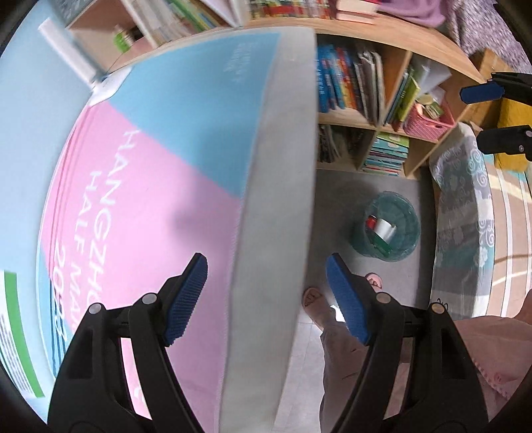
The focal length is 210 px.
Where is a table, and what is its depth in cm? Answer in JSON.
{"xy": [276, 200], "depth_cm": 20.4}
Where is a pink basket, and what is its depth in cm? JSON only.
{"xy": [429, 123], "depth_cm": 48.8}
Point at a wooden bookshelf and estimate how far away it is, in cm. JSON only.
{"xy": [366, 123], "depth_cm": 62.4}
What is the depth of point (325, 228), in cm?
92.5
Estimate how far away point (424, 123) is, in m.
0.494
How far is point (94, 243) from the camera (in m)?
0.228
